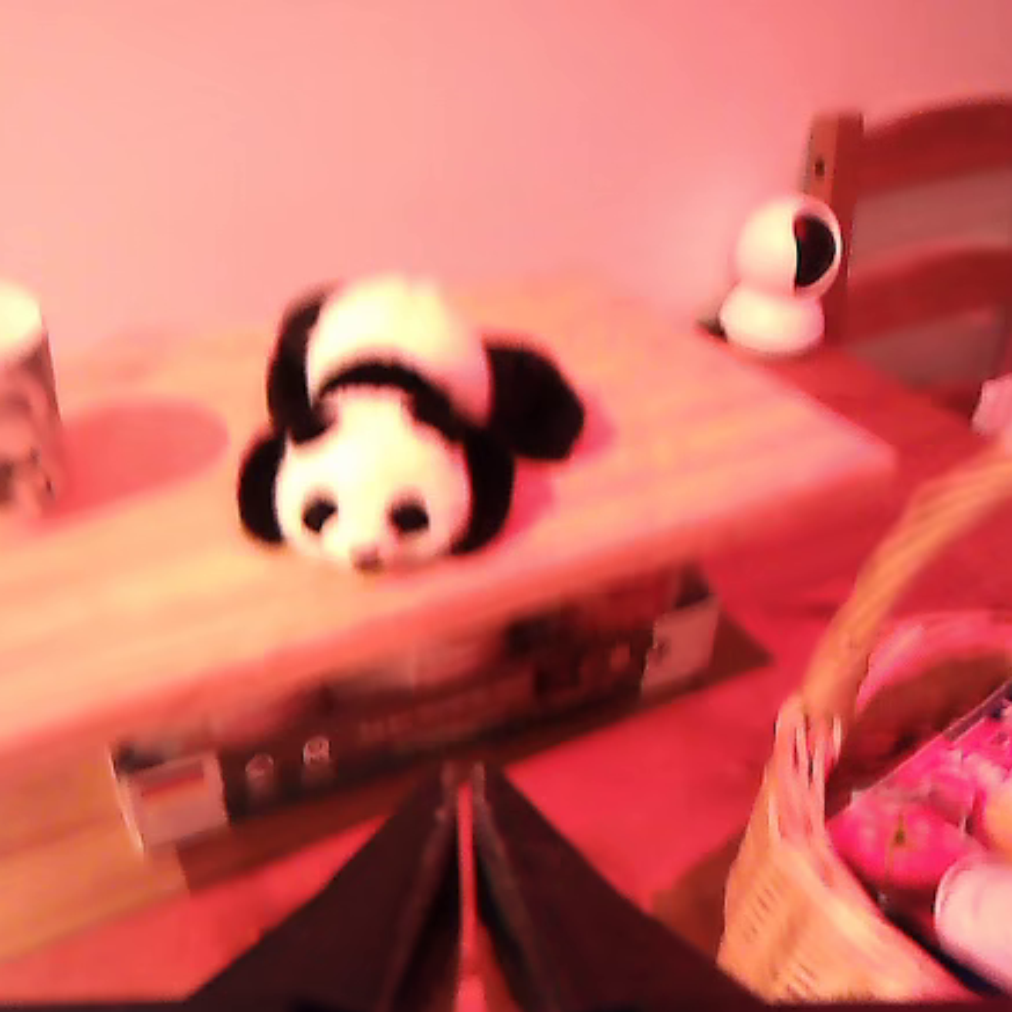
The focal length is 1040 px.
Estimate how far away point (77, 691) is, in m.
0.371
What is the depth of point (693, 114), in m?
0.790
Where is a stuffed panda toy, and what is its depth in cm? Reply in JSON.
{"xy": [404, 415], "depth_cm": 41.2}
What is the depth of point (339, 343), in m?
0.444
